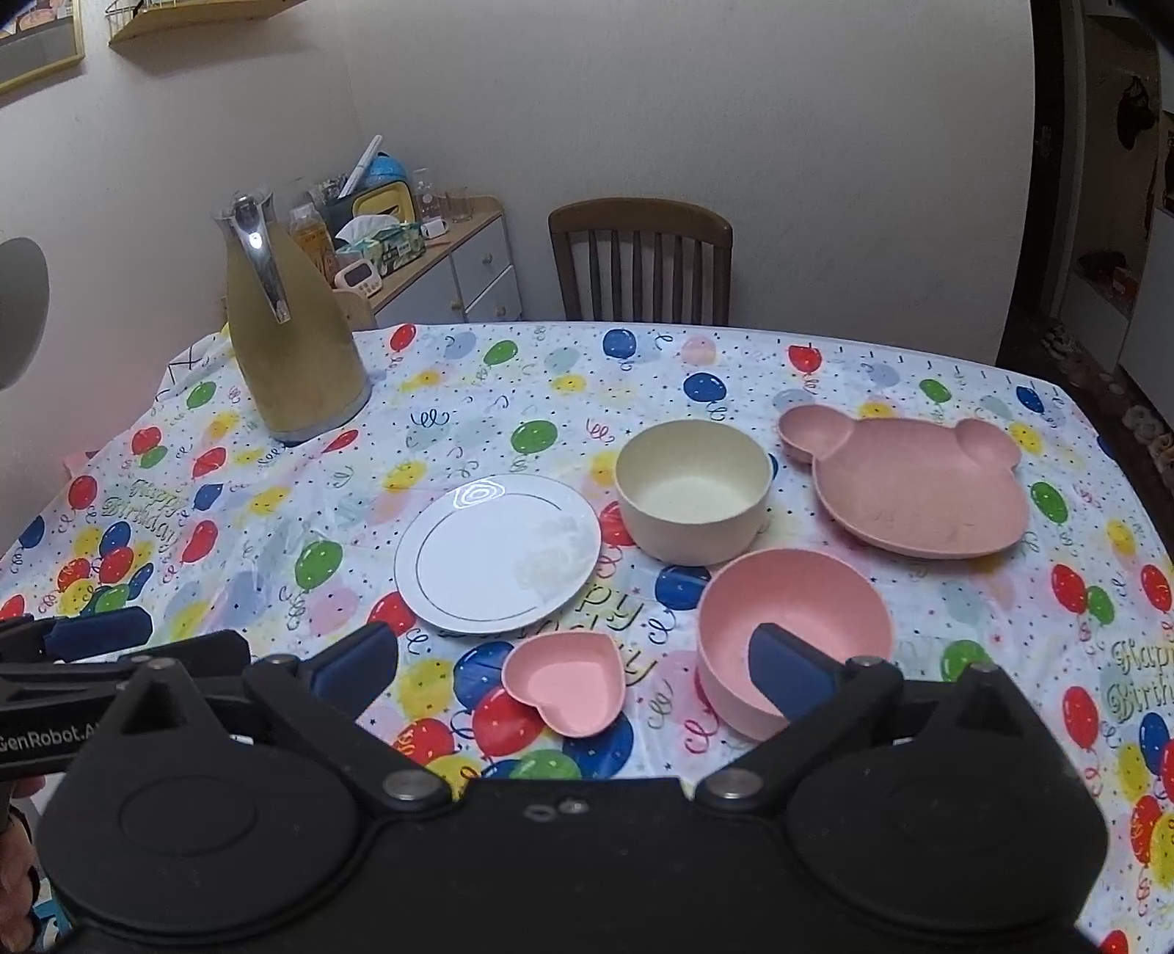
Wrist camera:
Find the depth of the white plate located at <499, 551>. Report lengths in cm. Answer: That's 40.9 cm.
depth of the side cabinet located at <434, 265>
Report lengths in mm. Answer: I'd say 947 mm.
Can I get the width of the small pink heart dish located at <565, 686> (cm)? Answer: 7.1 cm wide.
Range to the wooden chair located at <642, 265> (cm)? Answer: Approximately 120.3 cm.
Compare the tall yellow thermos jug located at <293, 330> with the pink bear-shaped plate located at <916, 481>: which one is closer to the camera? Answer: I'd say the pink bear-shaped plate.
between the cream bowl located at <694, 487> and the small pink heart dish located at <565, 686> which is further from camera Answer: It would be the cream bowl.
